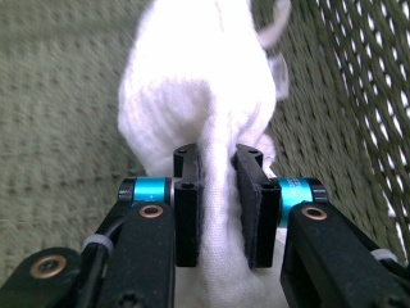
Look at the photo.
Next, the distance between point [406, 36] and point [232, 181].
A) 11.7cm B) 20.0cm

A)

Need the farther of point [324, 39] and point [232, 181] from the camera.
A) point [324, 39] B) point [232, 181]

A)

I need to know if point [71, 154] is closer than 7cm to the camera.
A) Yes B) No

B)

Estimate how far from the lens point [210, 262] is.
A) 8.4cm B) 17.4cm

A)

How far back from the lens is point [361, 37]?
A) 6.6cm B) 16.9cm C) 10.6cm

B)

How far into the scene is point [270, 225], counting from the camera?
A) 14.0cm B) 8.2cm C) 24.1cm D) 41.4cm

B)

